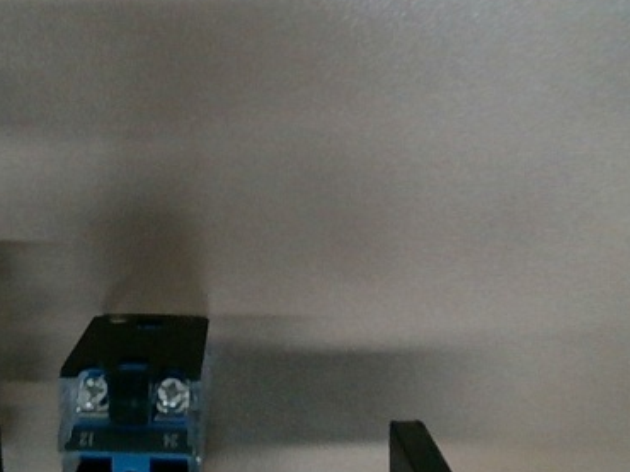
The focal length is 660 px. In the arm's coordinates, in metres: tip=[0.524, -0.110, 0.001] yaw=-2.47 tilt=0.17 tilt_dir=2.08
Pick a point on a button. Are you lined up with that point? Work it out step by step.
Button: pixel (133, 442)
Spot straight below the gripper: (195, 435)
Gap right in the image ≈ -0.011 m
Gap up in the image ≈ 0.015 m
Image right, in the arm's axes = (cos(yaw), sin(yaw)) = (cos(-2.47), sin(-2.47)) = (-0.783, -0.622)
Image up, in the arm's axes = (-sin(yaw), cos(yaw)) = (0.622, -0.783)
Move = gap right · image right + gap up · image up = -0.011 · (-0.783, -0.622) + 0.015 · (0.622, -0.783) = (0.018, -0.005) m
New position = tip + move = (0.524, -0.110) + (0.018, -0.005) = (0.542, -0.115) m
Distance to move = √(0.018² + (-0.005)²) = 0.019 m
Lined up (within 0.02 m)? 0.019 < 0.02, so yes
